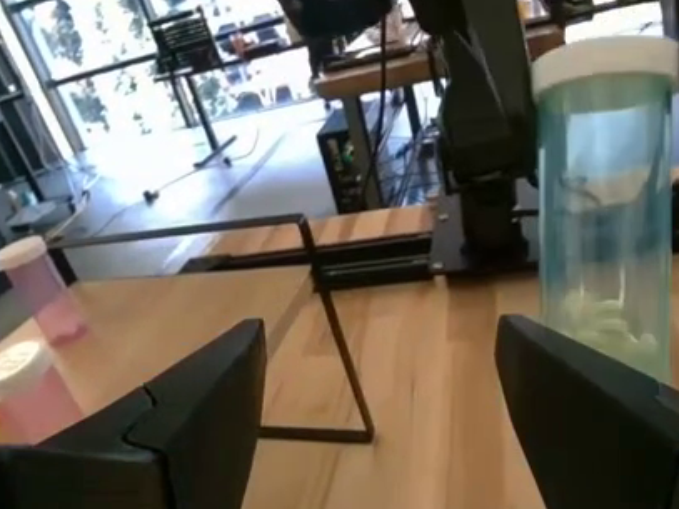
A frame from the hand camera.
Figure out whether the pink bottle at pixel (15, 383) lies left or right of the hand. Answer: Left
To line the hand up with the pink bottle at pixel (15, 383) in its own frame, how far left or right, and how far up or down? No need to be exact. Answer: 0.12 m left, 0.05 m down
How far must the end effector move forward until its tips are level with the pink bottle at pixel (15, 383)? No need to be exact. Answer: Around 0.06 m
